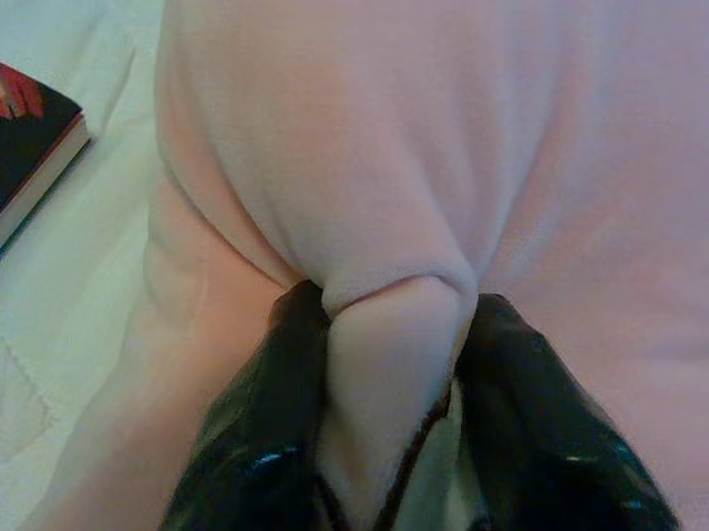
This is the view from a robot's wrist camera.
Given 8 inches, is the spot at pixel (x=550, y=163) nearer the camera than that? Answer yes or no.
yes
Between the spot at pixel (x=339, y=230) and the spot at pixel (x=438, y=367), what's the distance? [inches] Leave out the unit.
1
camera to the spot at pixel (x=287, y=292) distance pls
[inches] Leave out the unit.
3
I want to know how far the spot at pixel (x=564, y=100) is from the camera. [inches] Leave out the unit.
4
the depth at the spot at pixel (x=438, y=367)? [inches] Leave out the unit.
3
